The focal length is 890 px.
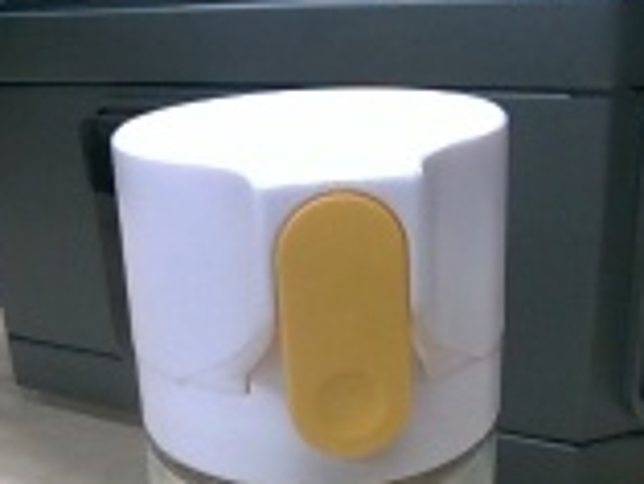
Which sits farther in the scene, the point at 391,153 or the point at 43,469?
the point at 43,469

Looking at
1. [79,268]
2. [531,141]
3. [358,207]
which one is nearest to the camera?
[358,207]

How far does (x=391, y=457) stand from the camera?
0.12 m

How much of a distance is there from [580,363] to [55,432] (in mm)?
179

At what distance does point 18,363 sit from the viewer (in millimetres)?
313

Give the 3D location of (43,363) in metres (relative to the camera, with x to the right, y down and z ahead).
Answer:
(-0.098, 0.043, 0.306)

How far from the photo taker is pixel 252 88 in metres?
0.23

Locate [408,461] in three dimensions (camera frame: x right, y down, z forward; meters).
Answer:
(0.012, 0.031, 0.123)

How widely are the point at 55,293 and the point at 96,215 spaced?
41mm

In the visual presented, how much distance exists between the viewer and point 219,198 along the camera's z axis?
106mm

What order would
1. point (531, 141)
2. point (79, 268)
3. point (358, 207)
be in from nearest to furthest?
point (358, 207) < point (531, 141) < point (79, 268)

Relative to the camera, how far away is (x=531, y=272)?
21.4 cm

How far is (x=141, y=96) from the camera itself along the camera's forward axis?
0.24 meters

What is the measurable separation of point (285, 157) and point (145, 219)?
2.3 cm

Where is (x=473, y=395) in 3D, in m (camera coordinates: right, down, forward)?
(0.021, 0.022, 0.128)

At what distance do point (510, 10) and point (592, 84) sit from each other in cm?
2.3

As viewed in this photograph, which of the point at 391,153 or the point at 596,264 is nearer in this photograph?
the point at 391,153

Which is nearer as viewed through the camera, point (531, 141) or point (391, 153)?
point (391, 153)

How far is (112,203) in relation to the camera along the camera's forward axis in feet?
0.81

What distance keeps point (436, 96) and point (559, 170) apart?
0.08m

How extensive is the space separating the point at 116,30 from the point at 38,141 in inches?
1.91

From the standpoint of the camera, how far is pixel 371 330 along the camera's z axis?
0.10 meters

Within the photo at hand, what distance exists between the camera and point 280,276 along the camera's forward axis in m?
0.10
